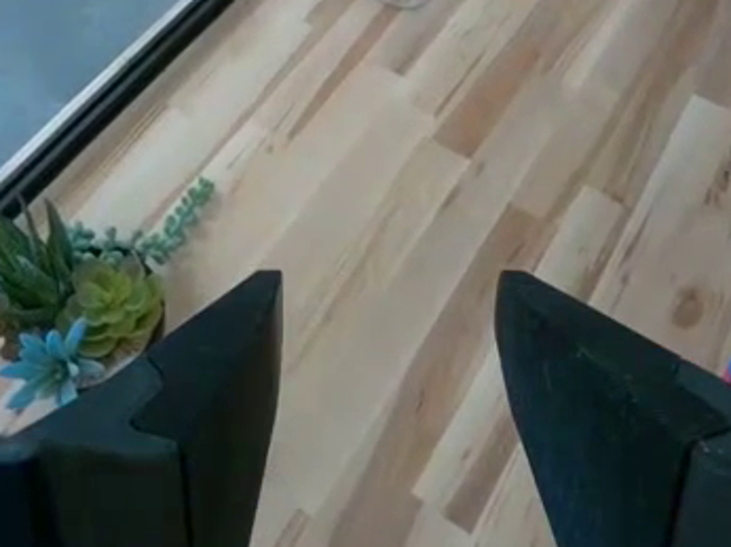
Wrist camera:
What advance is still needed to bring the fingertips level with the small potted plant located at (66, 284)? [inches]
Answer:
It's 11.1 inches.
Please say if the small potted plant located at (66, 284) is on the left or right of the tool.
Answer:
Should be left.
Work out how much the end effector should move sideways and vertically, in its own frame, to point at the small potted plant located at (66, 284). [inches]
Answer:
The gripper should go 7.1 inches to the left and 5.8 inches down.
